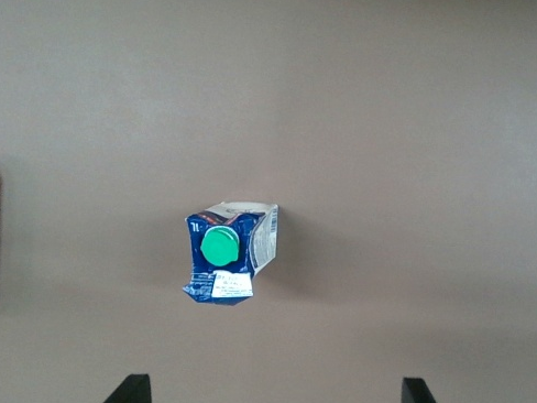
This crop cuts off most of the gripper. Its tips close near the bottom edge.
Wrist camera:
How far do the arm's fingertips sit from the green cap, in cm? Just the number.
20.9

